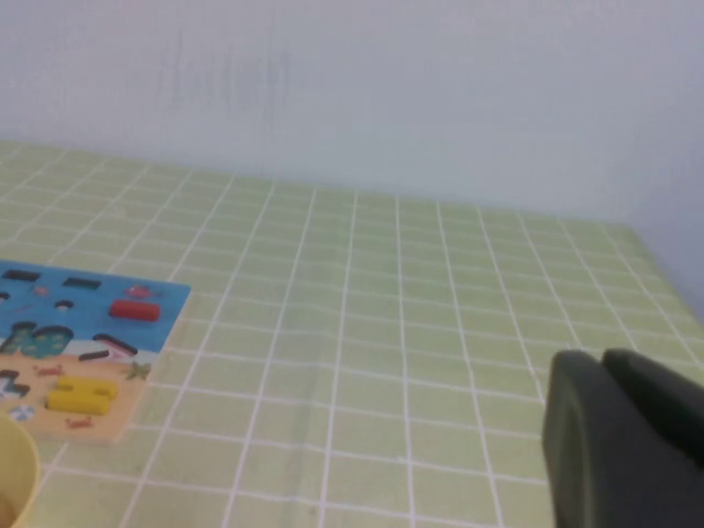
- What is the depth value of the point at [487, 433]? Tell me briefly.
- 16.3 inches.
- I'd like the distance from the camera to the point at [411, 35]. Tell me briefly.
- It's about 27.3 inches away.
- From the camera, how far is the point at [446, 81]? Tell me briefly.
- Somewhere near 28.0 inches.
- So is the point at [33, 391] further from the camera than 10 inches, would you say?
- yes
- Compare the depth of the point at [636, 405] and the point at [205, 114]; which is closer to the camera? Tell me briefly.
- It's the point at [636, 405].
- What distance is there between the point at [487, 433] and the point at [205, 114]? Tell me briefly.
- Looks like 19.1 inches.
- Camera-to-point at [477, 121] range? Tell me briefly.
- Maybe 28.7 inches.
